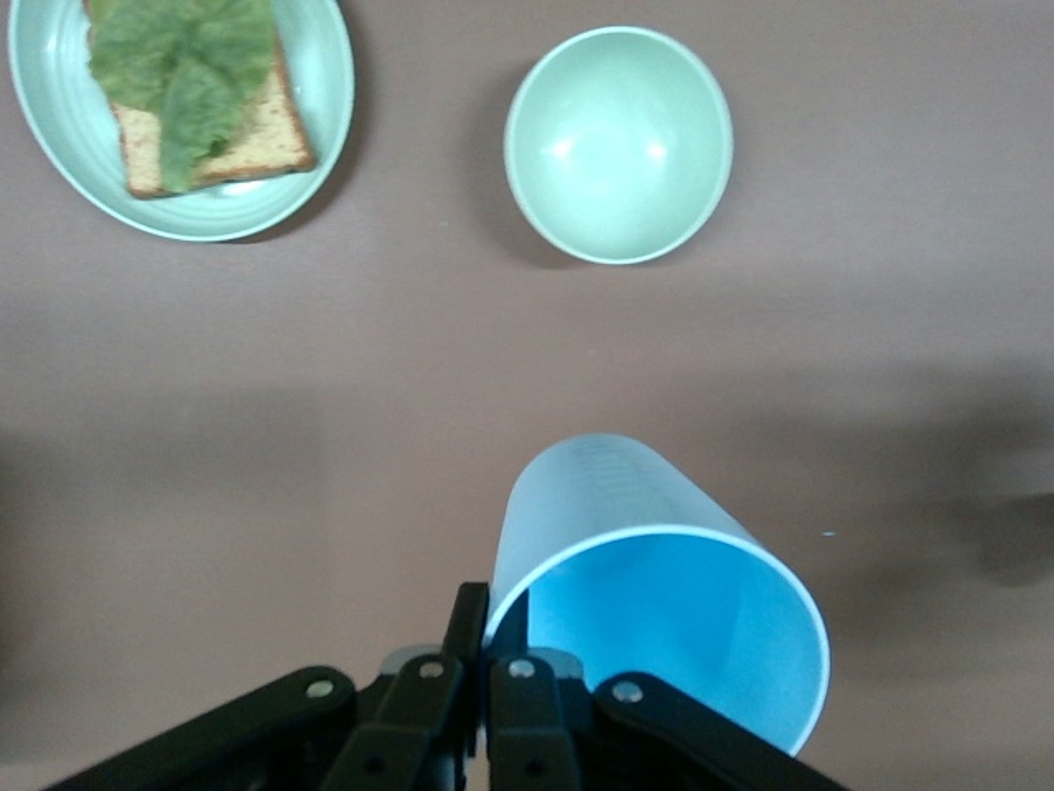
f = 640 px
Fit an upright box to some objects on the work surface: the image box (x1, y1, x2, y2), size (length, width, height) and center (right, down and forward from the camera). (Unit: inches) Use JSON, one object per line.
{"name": "mint green bowl", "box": [504, 26, 733, 264], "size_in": [5.3, 5.3, 2.0], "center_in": [2.2, -6.1, 16.2]}

